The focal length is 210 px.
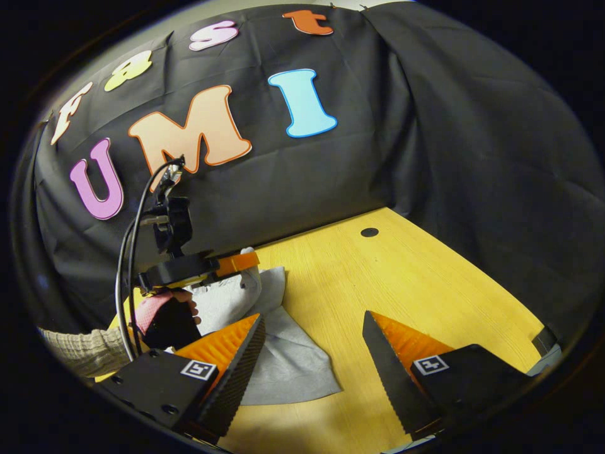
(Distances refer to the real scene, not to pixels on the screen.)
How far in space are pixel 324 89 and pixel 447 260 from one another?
709mm

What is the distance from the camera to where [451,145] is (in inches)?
22.30

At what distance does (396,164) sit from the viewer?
0.701 meters

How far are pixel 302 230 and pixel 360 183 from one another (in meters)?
0.275

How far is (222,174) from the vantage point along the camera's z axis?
1.957ft

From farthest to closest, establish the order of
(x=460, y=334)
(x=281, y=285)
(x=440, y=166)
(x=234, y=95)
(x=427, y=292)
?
(x=440, y=166), (x=234, y=95), (x=281, y=285), (x=427, y=292), (x=460, y=334)

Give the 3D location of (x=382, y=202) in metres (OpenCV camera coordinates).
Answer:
(0.302, -0.106, 0.722)

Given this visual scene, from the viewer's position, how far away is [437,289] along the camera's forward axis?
1.027 ft

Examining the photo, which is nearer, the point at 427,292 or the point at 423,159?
the point at 427,292

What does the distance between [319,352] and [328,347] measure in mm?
20

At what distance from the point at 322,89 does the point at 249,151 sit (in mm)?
364

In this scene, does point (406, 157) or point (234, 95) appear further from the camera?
point (406, 157)

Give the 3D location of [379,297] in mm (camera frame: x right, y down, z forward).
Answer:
(149, 155, 352)

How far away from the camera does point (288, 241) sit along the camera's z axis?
2.192 feet

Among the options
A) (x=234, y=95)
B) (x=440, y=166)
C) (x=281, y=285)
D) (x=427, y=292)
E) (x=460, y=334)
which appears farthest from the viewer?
(x=440, y=166)

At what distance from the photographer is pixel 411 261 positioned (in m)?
0.413

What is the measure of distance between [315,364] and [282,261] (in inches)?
13.78

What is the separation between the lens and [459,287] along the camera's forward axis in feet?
0.968

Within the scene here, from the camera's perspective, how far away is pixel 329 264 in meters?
0.495

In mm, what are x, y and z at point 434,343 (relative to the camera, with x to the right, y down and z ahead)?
(75, 76, 79)

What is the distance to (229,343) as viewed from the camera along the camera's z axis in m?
0.098

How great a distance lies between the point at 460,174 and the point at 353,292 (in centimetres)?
67.1

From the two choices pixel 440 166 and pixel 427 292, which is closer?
pixel 427 292
